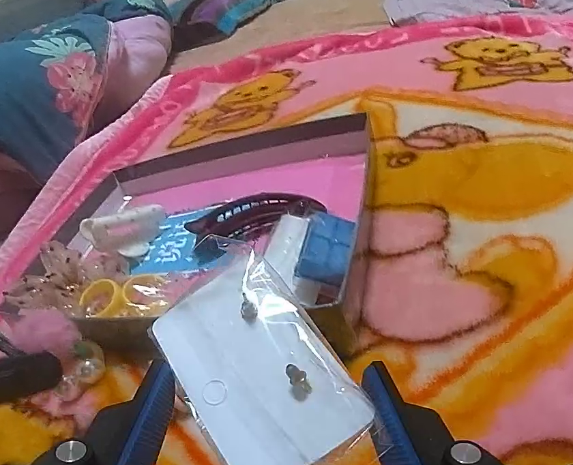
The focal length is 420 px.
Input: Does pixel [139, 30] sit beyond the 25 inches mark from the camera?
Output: yes
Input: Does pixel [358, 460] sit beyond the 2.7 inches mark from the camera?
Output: yes
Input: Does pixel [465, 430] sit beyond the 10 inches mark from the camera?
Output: no
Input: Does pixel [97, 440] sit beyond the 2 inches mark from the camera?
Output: yes
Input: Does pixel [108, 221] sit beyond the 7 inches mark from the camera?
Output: yes
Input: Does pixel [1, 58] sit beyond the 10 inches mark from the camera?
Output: yes
